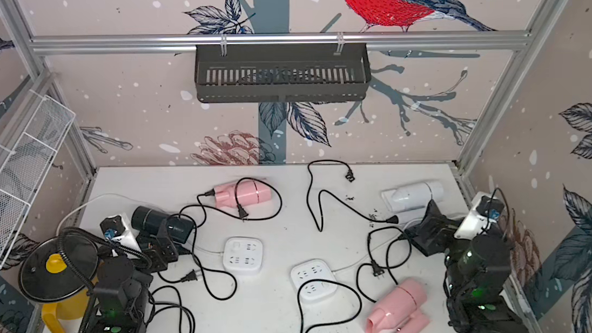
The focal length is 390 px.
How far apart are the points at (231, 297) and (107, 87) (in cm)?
65.0
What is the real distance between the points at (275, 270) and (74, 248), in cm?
49.5
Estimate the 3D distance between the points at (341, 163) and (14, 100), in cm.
90.9
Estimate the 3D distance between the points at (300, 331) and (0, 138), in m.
0.759
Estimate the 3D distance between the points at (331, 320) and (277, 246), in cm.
23.8
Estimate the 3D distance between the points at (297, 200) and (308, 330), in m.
0.390
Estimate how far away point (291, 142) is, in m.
1.216
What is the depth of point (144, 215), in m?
1.028
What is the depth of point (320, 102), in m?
1.112
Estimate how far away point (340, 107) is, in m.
1.124
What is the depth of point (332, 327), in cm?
90.4
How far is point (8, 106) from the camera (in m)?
0.901
